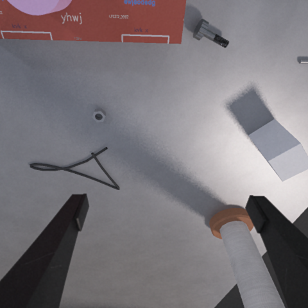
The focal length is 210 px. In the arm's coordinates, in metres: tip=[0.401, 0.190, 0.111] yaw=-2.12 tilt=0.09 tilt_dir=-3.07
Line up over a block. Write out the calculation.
Block: pixel (281, 150)
Spot straight below the gripper: (150, 84)
Error right in the picture ≈ 0.165 m
Error up in the picture ≈ -0.069 m
Picture right, in the arm's axes = (cos(yaw), sin(yaw)) = (cos(-2.12), sin(-2.12)) = (-0.522, -0.853)
Picture up, in the arm's axes = (-sin(yaw), cos(yaw)) = (0.853, -0.522)
Move = error right * picture right + error up * picture up = 0.165 * (-0.522, -0.853) + (-0.069) * (0.853, -0.522) = (-0.145, -0.105) m
Target = tip + move = (0.401, 0.190) + (-0.145, -0.105) = (0.256, 0.085) m
Length of the move = sqrt((-0.145)^2 + (-0.105)^2) = 0.179 m
Lined up before moving (within 0.02 m)? 0.179 >= 0.02, so no
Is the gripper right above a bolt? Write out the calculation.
Bolt: pixel (208, 34)
Spot straight below the gripper: (150, 84)
Error right in the picture ≈ 0.062 m
Error up in the picture ≈ 0.058 m
Picture right, in the arm's axes = (cos(yaw), sin(yaw)) = (cos(-2.12), sin(-2.12)) = (-0.522, -0.853)
Picture up, in the arm's axes = (-sin(yaw), cos(yaw)) = (0.853, -0.522)
Move = error right * picture right + error up * picture up = 0.062 * (-0.522, -0.853) + 0.058 * (0.853, -0.522) = (0.017, -0.083) m
Target = tip + move = (0.401, 0.190) + (0.017, -0.083) = (0.418, 0.107) m
Length of the move = sqrt(0.017^2 + (-0.083)^2) = 0.085 m
Lined up (within 0.02 m)? 0.085 >= 0.02, so no
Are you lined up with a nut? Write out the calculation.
Nut: pixel (97, 118)
Spot straight below the gripper: (150, 84)
Error right in the picture ≈ -0.073 m
Error up in the picture ≈ -0.045 m
Picture right, in the arm's axes = (cos(yaw), sin(yaw)) = (cos(-2.12), sin(-2.12)) = (-0.522, -0.853)
Picture up, in the arm's axes = (-sin(yaw), cos(yaw)) = (0.853, -0.522)
Move = error right * picture right + error up * picture up = -0.073 * (-0.522, -0.853) + (-0.045) * (0.853, -0.522) = (0.000, 0.086) m
Target = tip + move = (0.401, 0.190) + (0.000, 0.086) = (0.401, 0.276) m
Length of the move = sqrt(0.000^2 + 0.086^2) = 0.086 m
Lined up (within 0.02 m)? 0.086 >= 0.02, so no
